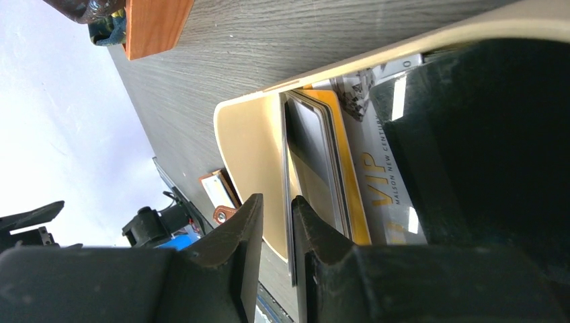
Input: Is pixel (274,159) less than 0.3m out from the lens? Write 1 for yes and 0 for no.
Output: 1
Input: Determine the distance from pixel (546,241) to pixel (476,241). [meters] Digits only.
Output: 0.019
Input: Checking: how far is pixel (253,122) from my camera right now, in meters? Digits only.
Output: 0.183
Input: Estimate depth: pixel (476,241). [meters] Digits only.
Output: 0.094
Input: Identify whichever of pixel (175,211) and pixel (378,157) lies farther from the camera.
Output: pixel (175,211)
